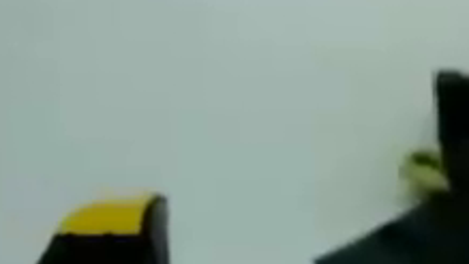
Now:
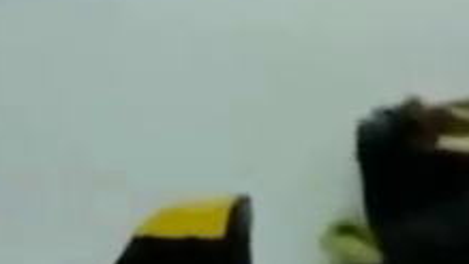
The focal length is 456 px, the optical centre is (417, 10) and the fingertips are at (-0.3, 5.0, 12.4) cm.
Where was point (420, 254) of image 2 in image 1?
out of view
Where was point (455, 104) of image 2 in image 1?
out of view
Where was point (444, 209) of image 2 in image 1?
out of view
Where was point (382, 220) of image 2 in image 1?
[451, 152]
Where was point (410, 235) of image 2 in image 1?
out of view
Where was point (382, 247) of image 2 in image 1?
[450, 175]
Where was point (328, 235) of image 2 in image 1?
[407, 163]
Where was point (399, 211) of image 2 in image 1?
[465, 141]
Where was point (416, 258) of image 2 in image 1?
out of view
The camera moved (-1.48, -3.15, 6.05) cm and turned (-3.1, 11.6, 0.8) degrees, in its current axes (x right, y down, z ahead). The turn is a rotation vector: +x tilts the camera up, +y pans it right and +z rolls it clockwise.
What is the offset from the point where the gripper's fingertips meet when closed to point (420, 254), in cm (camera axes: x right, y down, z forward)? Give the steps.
In image 1: out of view, so can't triangulate
Depth by eye ≈ 18.7 cm
Right of the camera ≈ 0.1 cm
Down from the camera ≈ 11.1 cm
Offset = (right, down, depth) − fingertips = (0.1, 11.1, 18.7) − (-0.3, 5.0, 12.4) = (0.4, 6.1, 6.3) cm
Between the fingers? no
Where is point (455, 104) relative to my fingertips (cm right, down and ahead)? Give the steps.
In image 1: out of view, so can't triangulate
Depth by eye ≈ 29.2 cm
Right of the camera = (x − centre x) × depth ÷ focal length = (455 − 417) × 29.2 ÷ 456 = 2.4 cm
Down from the camera = (y − centre y) × depth ÷ focal length = (104 − 10) × 29.2 ÷ 456 = 6.0 cm
Offset = (right, down, depth) − fingertips = (2.4, 6.0, 29.2) − (-0.3, 5.0, 12.4) = (2.7, 1.0, 16.8) cm
Between the fingers? no
